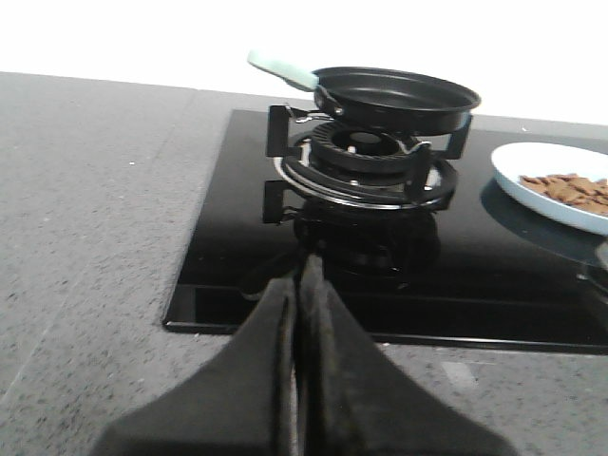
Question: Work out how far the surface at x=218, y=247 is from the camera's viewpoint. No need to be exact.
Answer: approximately 33 cm

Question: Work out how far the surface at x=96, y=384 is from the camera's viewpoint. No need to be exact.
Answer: approximately 23 cm

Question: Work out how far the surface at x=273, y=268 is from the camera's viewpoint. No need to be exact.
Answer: approximately 32 cm

